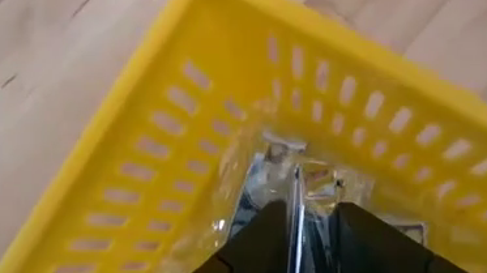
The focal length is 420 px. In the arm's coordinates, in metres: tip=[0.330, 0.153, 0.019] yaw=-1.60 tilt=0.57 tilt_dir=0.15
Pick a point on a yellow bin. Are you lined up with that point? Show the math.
Yellow bin: pixel (247, 67)
Going straight down, the gripper lands at: (316, 228)
Error right in the picture ~ -0.017 m
Error up in the picture ~ 0.041 m
Picture right, in the arm's axes = (cos(yaw), sin(yaw)) = (cos(-1.60), sin(-1.60)) = (-0.029, -1.000)
Picture up, in the arm's axes = (-sin(yaw), cos(yaw)) = (1.000, -0.029)
Move = error right * picture right + error up * picture up = -0.017 * (-0.029, -1.000) + 0.041 * (1.000, -0.029) = (0.041, 0.016) m
Goal = tip + move = (0.330, 0.153) + (0.041, 0.016) = (0.371, 0.169) m
Distance to move = sqrt(0.041**2 + 0.016**2) = 0.044 m
Lined up (within 0.02 m)? 0.044 >= 0.02, so no
